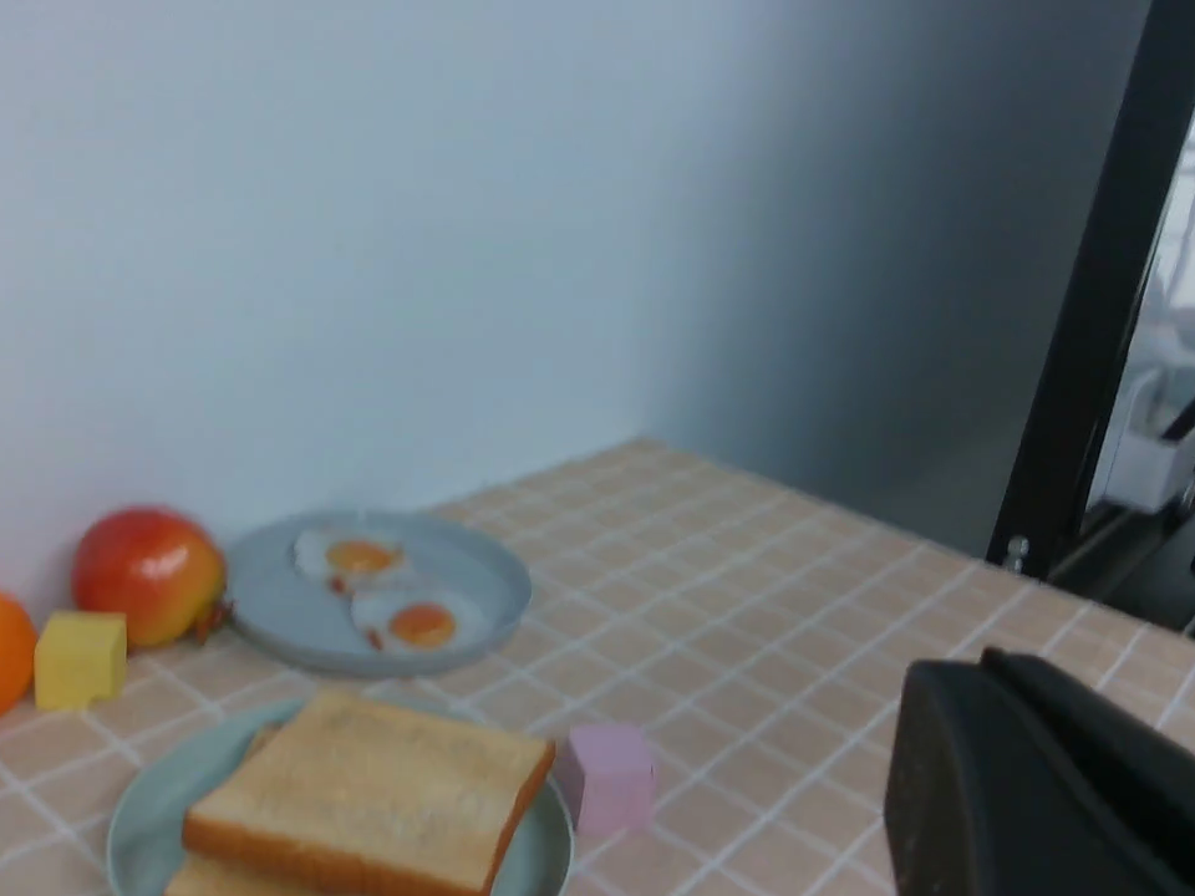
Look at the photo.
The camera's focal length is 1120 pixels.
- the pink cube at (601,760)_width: 4 cm
